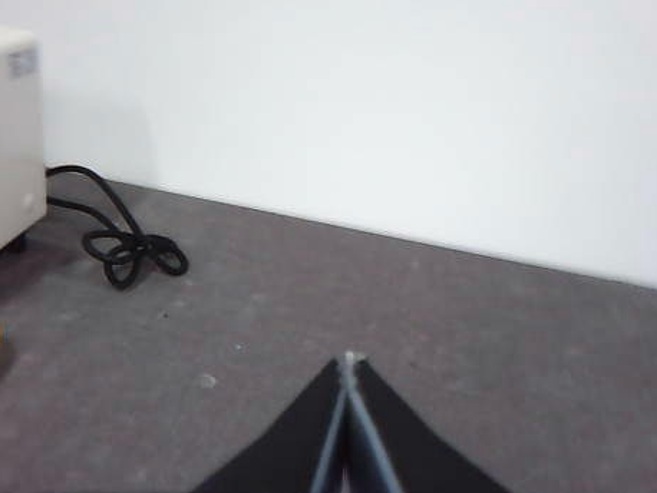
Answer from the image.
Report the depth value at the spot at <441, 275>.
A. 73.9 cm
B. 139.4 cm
A
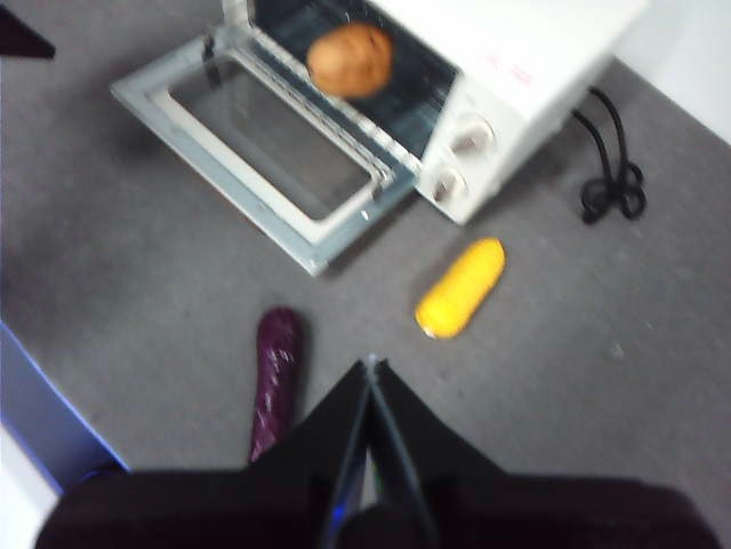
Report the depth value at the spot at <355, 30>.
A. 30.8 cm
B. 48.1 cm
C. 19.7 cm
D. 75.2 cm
B
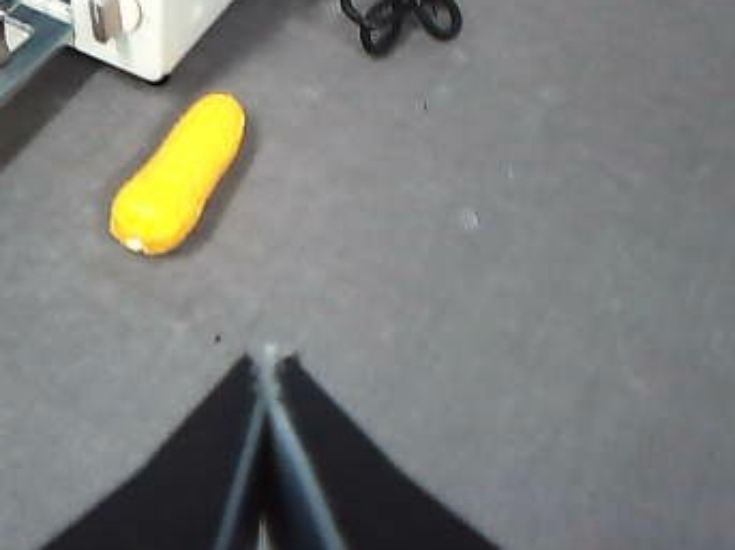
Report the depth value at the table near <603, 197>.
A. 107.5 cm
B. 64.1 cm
B
